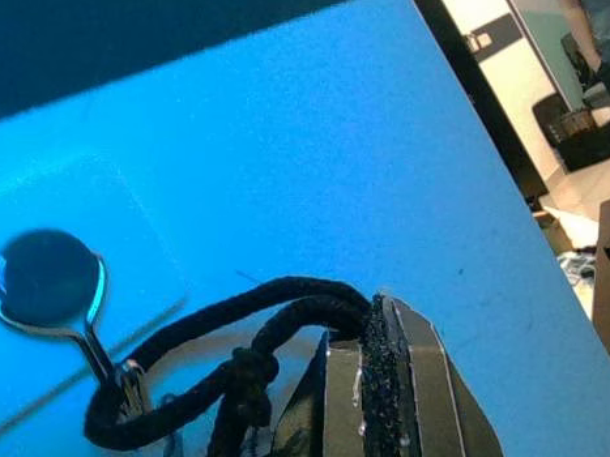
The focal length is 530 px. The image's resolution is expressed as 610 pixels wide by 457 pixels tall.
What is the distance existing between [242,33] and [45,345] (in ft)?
0.345

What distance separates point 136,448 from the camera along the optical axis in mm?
94

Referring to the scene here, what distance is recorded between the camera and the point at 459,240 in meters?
0.188

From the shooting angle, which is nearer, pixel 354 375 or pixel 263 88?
pixel 354 375

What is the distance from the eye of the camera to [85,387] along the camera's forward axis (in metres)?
0.097

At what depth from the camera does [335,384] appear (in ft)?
0.271

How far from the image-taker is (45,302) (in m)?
0.099

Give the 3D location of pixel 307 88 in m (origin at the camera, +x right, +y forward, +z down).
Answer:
(0.001, 0.167, -0.044)

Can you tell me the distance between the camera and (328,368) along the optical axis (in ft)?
0.280

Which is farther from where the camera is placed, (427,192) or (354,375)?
(427,192)

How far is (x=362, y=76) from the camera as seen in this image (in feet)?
0.605

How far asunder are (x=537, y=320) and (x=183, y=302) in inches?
5.70

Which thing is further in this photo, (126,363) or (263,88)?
(263,88)

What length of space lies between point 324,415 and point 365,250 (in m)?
0.085

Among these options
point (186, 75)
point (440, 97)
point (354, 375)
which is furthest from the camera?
point (440, 97)

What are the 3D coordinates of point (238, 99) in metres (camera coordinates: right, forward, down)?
(-0.019, 0.148, -0.036)

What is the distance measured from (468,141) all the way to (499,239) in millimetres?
40

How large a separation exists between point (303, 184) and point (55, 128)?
0.217 ft

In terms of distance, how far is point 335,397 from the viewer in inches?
3.15

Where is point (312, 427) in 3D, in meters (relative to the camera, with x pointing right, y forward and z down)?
(0.001, 0.076, 0.029)

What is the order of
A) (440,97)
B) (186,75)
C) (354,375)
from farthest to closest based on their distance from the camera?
(440,97) > (186,75) > (354,375)

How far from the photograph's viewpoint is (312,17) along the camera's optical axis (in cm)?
18.0

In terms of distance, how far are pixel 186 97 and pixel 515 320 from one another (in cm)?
13.7
